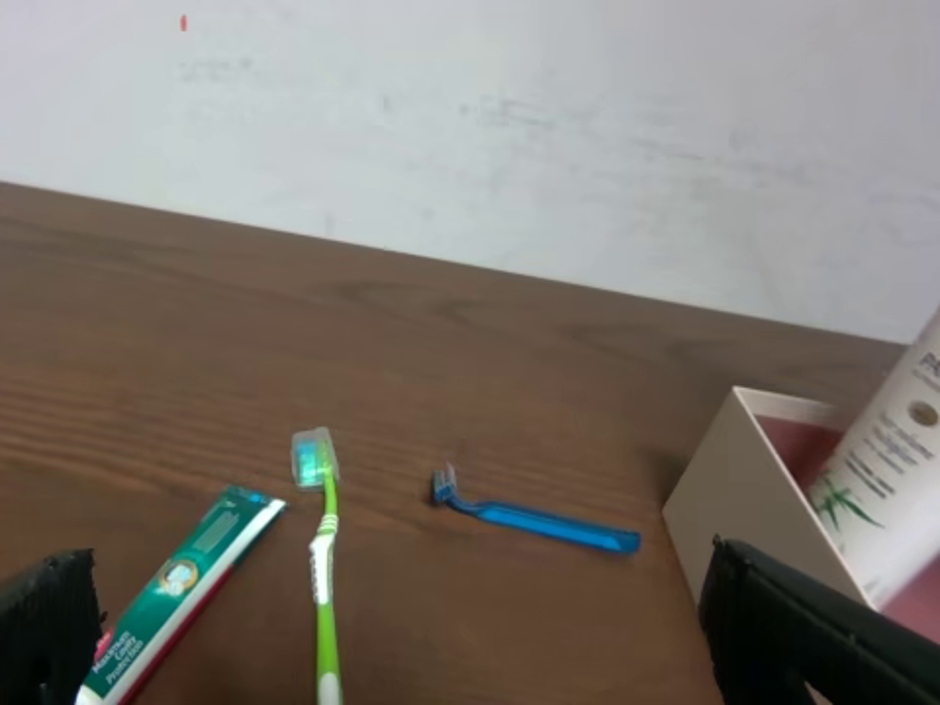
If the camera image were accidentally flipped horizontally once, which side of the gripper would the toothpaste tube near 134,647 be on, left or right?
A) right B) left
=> A) right
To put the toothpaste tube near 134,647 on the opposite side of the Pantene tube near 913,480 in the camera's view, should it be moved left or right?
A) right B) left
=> A) right
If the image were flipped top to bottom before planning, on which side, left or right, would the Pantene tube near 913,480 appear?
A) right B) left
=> A) right
